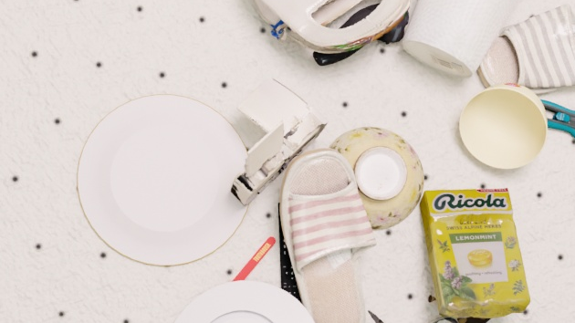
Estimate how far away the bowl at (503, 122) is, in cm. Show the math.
Endpoints: (457, 127), (547, 127)
True size ≈ 12.2 cm
Apparent size = 547 − 457 = 90 px
Focal length ≈ 840 px
Depth = focal length × true size / apparent size = 840 × 12.2 / 90 = 113.9 cm
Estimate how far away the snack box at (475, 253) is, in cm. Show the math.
Endpoints: (465, 189), (486, 319)
True size ≈ 17.5 cm
Apparent size = √((486 − 465)² + (319 − 189)²) = 132 px
Depth = focal length × true size / apparent size = 840 × 17.5 / 132 = 111.4 cm
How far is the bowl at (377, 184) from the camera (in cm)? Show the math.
Endpoints: (356, 128), (404, 219)
True size ≈ 13.9 cm
Apparent size = √((404 − 356)² + (219 − 128)²) = 103 px
Depth = focal length × true size / apparent size = 840 × 13.9 / 103 = 113.4 cm
